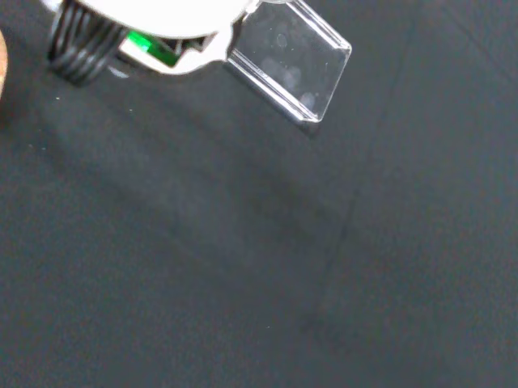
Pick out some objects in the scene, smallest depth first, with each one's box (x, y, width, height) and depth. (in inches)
tan round object: [0, 32, 7, 64]; 10.3 in
clear plastic case: [228, 0, 123, 124]; 16.0 in

